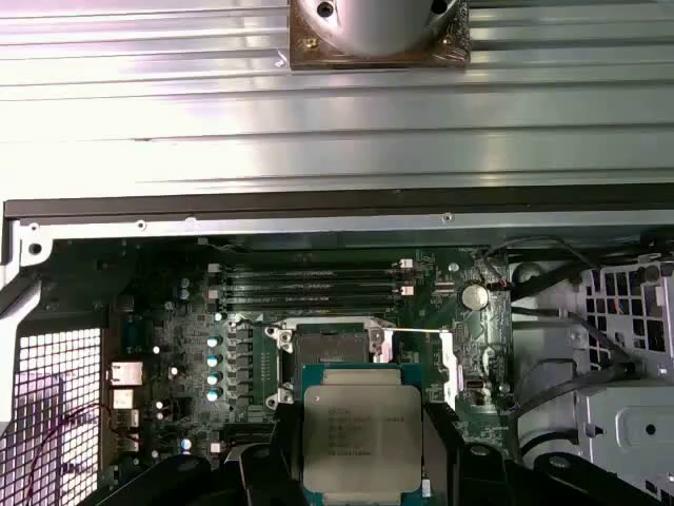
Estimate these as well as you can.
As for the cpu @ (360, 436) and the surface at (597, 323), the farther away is the surface at (597, 323).
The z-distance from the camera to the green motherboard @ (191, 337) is 331 mm.
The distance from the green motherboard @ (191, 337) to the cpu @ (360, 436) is 218 mm.
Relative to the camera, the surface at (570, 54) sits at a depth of 363 mm.
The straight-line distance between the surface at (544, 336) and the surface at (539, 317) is 16 mm.
